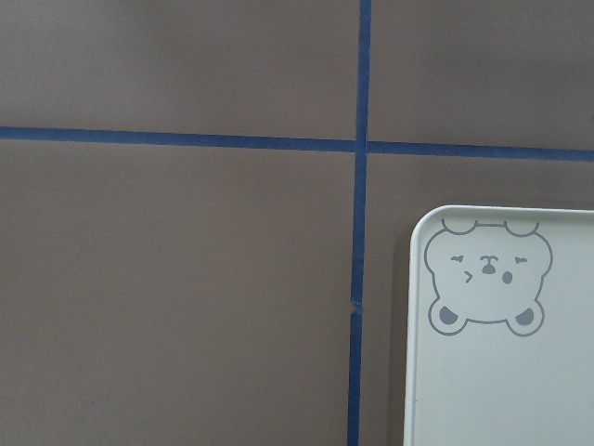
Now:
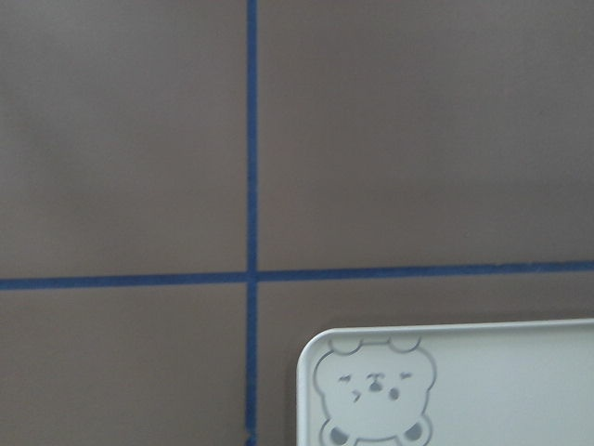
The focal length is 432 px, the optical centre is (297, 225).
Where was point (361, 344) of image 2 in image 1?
[476, 224]
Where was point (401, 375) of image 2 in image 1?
[516, 259]
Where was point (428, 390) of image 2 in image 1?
[542, 276]
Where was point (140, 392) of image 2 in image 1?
[242, 259]
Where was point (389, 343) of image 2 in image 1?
[505, 225]
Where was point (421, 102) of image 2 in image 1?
out of view
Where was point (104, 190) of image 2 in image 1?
[205, 41]
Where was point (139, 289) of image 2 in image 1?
[242, 152]
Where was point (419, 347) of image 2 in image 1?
[536, 232]
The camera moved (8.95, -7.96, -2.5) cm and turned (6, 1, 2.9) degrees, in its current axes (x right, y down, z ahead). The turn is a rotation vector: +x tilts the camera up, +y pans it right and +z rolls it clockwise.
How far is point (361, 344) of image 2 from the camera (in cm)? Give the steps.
Match in image 1: (476, 224)
Lens distortion: small
With the camera's turn undone = (476, 224) rotated by (-6, -1, -2.9) degrees = (469, 260)
Parallax in x = 469 - 361 = 108 px
Pixels from centre = 469 - 297 = 172 px
Depth = (focal length * move right - pixels from centre * move ahead) / parallax = (432 * 8.95 - 172 * (-2.5)) / 108 = (3866.4 - (-430)) / 108 = 4296.4 / 108 = 39.8 cm
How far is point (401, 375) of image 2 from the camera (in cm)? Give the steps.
Match in image 1: (516, 259)
Lens distortion: small
With the camera's turn undone = (516, 259) rotated by (-6, -1, -2.9) degrees = (512, 293)
Parallax in x = 512 - 401 = 111 px
Pixels from centre = 512 - 297 = 215 px
Depth = (focal length * move right - pixels from centre * move ahead) / parallax = (432 * 8.95 - 215 * (-2.5)) / 111 = (3866.4 - (-537.5)) / 111 = 4403.9 / 111 = 39.7 cm
